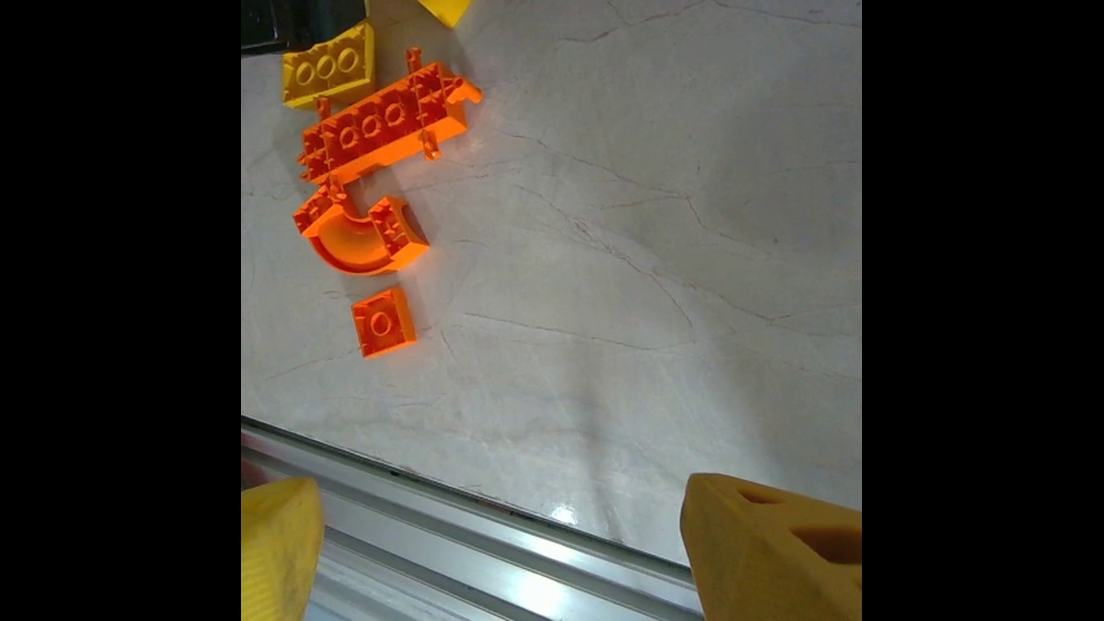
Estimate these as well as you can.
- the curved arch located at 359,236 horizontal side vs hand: left
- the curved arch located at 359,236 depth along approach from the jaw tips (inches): 8.5
